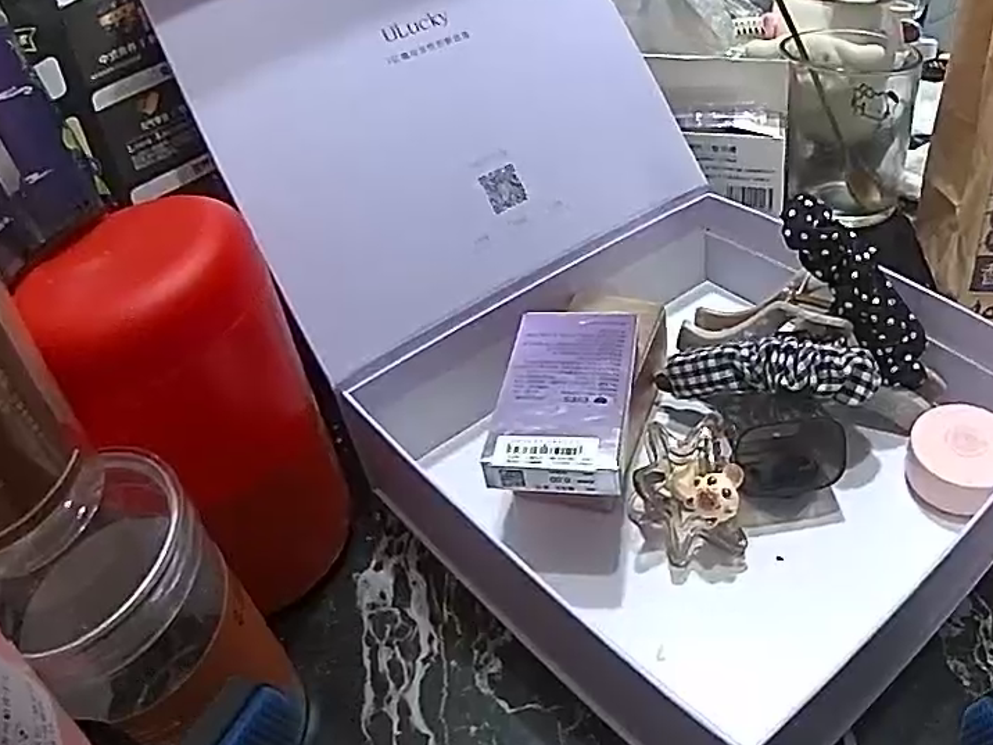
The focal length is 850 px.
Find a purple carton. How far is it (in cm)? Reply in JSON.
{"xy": [569, 396], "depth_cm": 32.5}
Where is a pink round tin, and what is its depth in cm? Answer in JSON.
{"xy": [964, 454], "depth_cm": 33.4}
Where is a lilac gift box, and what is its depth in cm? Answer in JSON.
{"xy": [707, 631], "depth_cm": 30.9}
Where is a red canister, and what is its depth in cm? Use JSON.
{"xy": [180, 368], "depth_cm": 24.6}
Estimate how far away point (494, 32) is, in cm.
37.2
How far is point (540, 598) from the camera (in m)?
0.27
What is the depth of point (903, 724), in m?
0.28
